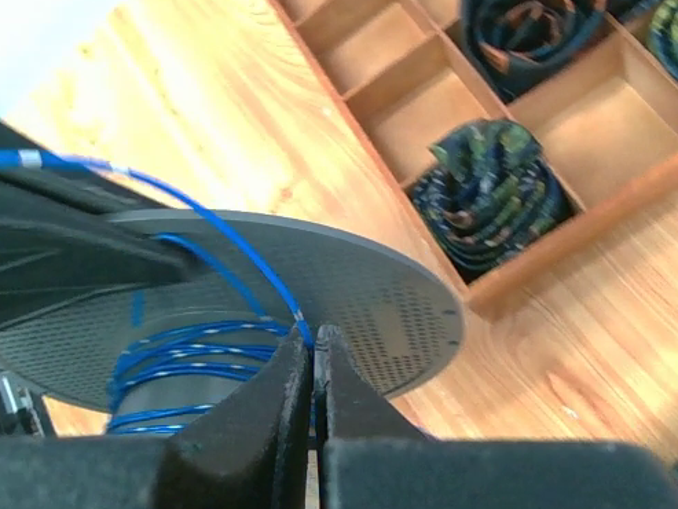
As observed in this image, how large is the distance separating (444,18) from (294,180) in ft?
0.570

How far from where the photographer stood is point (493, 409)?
0.380 metres

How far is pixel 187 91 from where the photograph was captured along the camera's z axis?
555mm

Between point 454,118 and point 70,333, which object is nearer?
point 70,333

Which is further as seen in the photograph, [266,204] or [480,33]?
[266,204]

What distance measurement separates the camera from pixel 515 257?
1.154ft

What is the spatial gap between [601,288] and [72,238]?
0.323 metres

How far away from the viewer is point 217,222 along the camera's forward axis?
0.555ft

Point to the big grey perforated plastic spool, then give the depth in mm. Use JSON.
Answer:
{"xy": [372, 296], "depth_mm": 205}

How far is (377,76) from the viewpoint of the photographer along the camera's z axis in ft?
1.386

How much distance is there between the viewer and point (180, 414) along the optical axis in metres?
0.192

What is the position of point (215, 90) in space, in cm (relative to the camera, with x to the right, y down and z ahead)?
(-11.3, -15.0, 54.3)

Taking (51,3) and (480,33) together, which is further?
(51,3)

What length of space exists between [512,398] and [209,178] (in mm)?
308

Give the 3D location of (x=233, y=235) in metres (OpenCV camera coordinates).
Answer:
(-0.031, -0.005, 0.173)

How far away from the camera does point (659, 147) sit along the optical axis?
1.244ft

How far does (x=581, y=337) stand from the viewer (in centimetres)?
37.1

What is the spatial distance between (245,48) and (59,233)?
0.426 metres
